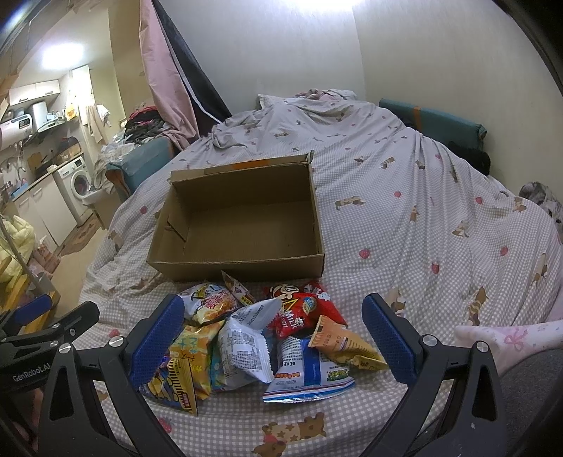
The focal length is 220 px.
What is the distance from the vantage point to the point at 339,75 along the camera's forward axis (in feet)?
4.675

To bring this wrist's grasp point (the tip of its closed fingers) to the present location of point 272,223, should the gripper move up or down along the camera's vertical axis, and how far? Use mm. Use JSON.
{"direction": "up", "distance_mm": 57}

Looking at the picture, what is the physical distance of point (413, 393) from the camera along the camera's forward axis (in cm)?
4.1

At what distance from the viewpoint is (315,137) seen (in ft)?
3.139

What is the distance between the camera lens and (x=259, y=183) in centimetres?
41.4

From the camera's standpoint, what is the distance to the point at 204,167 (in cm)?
88.2

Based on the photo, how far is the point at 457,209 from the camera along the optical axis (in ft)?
1.237

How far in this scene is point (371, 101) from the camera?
147.5cm

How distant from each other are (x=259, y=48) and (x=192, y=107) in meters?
0.796

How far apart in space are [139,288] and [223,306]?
22.3cm

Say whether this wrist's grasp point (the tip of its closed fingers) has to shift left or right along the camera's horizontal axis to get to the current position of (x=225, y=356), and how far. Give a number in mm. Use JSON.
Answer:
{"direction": "left", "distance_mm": 52}

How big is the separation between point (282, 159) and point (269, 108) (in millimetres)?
937

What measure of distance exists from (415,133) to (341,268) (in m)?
0.723

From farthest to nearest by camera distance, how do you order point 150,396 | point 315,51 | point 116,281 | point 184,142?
point 315,51
point 184,142
point 116,281
point 150,396

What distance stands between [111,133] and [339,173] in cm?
337.6

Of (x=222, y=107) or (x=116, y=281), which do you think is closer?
(x=116, y=281)

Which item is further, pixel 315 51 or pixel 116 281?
pixel 315 51

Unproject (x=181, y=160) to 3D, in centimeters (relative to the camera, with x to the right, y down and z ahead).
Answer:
(-37.9, -30.4, 81.2)

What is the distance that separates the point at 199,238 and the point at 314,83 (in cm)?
169.3

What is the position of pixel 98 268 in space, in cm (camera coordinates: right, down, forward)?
(-47.4, 9.6, 44.5)

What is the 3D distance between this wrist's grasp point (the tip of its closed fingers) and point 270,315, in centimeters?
11.8

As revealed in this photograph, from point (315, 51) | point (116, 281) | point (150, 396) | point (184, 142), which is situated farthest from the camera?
point (315, 51)

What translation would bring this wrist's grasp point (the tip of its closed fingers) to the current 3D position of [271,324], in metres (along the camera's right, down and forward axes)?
(-0.003, 0.070, 0.110)

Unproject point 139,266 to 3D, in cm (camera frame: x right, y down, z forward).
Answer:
(-29.8, 7.4, 41.6)

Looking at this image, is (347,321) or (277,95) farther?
(277,95)

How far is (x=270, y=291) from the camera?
297 mm

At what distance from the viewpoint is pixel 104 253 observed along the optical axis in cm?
46.8
